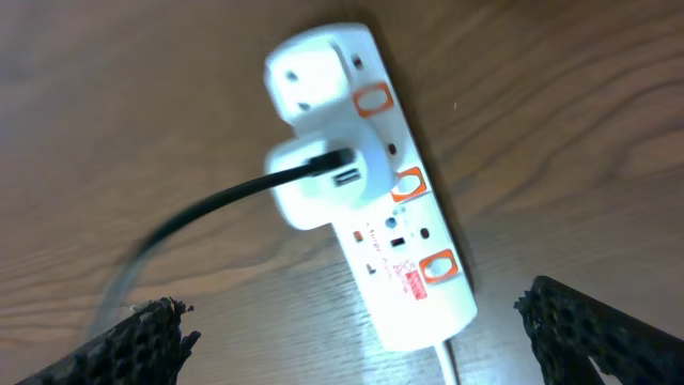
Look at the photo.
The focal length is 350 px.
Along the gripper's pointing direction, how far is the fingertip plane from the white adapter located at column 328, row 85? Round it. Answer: 13cm
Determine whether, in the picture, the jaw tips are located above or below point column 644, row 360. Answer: above
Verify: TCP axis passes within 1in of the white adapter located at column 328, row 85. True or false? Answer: false
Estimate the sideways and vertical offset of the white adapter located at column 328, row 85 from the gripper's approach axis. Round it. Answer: 1cm to the left, 4cm up
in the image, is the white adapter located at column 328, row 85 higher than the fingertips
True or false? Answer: true
